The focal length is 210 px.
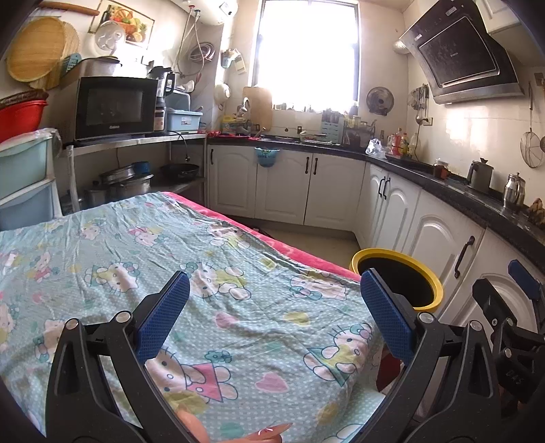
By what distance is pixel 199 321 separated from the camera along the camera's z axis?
0.798 feet

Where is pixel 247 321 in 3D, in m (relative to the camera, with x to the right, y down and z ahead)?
(-0.033, 0.140, 0.257)

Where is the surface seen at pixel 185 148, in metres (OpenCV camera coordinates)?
(-0.732, -0.580, 1.593)

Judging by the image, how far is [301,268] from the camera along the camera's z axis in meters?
0.38

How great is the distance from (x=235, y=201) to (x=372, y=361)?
1.61 meters

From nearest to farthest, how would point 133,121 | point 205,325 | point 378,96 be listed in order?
1. point 205,325
2. point 133,121
3. point 378,96

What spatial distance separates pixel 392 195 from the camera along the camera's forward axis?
0.97 metres

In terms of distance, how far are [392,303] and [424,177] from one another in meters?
0.74

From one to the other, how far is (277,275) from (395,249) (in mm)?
752

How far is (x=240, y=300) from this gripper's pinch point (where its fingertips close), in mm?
194

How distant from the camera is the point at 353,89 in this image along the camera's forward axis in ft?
5.81

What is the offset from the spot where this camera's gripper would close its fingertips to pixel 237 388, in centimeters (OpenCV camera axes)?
(-3.5, 14.3, 3.0)

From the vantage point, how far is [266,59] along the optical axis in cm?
179.3

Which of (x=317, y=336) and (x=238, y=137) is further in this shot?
(x=238, y=137)

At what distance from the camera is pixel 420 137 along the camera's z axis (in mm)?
1435

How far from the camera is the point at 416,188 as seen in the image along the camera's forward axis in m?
0.71

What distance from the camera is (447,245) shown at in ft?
1.56

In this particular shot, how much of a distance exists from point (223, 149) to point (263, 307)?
1493 mm

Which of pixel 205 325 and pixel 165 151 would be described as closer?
pixel 205 325

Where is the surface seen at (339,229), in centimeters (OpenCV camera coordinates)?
(55.6, 10.5, 167.0)

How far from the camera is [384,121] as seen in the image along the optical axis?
1.72 m

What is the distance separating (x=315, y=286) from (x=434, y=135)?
1.69m

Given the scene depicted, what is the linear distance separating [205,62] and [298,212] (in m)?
1.64

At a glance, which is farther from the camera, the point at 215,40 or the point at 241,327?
the point at 215,40

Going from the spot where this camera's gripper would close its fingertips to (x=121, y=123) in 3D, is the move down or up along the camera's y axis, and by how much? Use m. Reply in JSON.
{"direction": "up", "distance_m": 0.420}

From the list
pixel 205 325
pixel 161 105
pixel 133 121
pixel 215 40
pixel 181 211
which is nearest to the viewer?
pixel 205 325

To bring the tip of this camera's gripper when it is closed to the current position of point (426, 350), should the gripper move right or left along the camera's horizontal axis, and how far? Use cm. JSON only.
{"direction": "right", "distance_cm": 5.1}
